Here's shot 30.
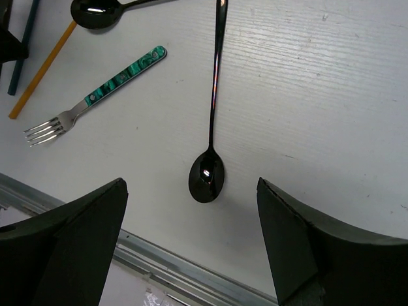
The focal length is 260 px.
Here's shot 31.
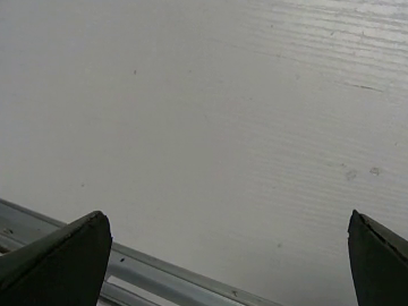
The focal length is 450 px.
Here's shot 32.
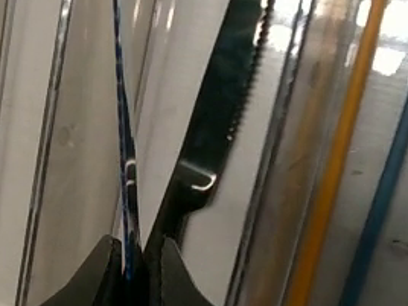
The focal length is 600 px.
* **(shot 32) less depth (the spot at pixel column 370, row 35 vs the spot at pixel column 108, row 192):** The spot at pixel column 370, row 35
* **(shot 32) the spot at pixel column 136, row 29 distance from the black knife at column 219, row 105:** 50 millimetres
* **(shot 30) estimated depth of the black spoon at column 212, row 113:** 266 millimetres
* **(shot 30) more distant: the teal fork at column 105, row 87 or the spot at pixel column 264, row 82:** The teal fork at column 105, row 87
